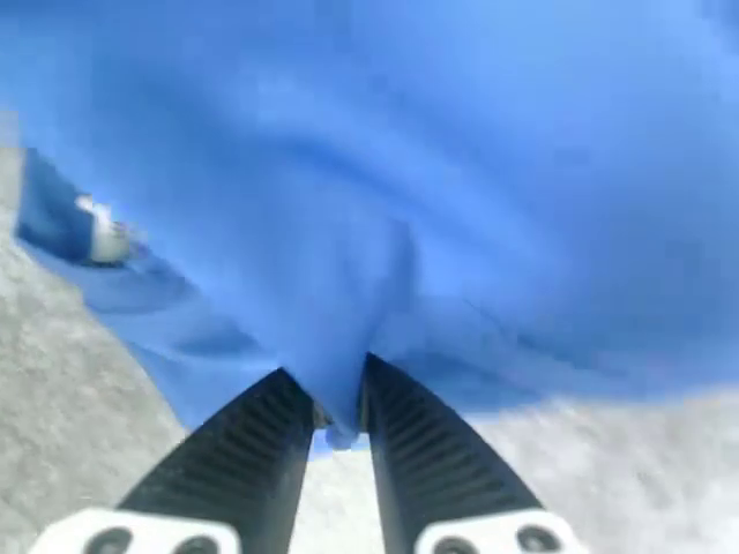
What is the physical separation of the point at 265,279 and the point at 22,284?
0.240ft

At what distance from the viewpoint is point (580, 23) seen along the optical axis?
0.106 m

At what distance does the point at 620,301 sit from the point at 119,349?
140 millimetres

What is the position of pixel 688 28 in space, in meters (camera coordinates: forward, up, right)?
(0.107, 0.051, 0.063)

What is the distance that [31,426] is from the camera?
0.166 meters

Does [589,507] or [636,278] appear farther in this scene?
[589,507]

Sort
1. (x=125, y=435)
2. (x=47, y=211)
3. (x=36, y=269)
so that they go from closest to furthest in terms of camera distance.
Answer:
(x=47, y=211), (x=36, y=269), (x=125, y=435)

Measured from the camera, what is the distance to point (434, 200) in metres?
0.124

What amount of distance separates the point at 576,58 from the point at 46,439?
18.8cm

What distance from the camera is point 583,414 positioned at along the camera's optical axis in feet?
0.528

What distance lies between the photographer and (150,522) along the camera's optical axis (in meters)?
0.072

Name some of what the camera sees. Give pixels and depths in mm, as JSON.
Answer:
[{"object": "blue shirt", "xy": [439, 173], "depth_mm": 121}]

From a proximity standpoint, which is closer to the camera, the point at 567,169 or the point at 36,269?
the point at 567,169

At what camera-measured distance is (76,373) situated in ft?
0.514

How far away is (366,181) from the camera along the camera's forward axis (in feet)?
0.399

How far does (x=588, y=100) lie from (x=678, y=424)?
108 mm

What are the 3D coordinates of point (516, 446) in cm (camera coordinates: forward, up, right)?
(16.7, -5.4, 4.3)

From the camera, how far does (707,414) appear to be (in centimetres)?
16.1
